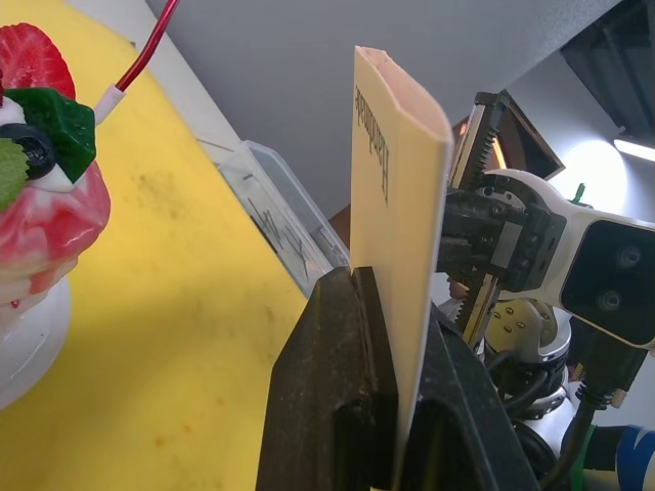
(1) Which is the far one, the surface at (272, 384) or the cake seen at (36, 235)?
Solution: The cake seen at (36, 235)
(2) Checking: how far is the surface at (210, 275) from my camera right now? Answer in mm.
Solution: Approximately 304 mm
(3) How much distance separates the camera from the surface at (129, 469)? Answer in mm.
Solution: Approximately 157 mm
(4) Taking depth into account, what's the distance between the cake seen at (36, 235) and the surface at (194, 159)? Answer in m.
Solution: Approximately 0.323 m
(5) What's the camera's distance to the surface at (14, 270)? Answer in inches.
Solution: Approximately 4.1 in
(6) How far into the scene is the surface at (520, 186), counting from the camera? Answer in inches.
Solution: Approximately 6.4 in
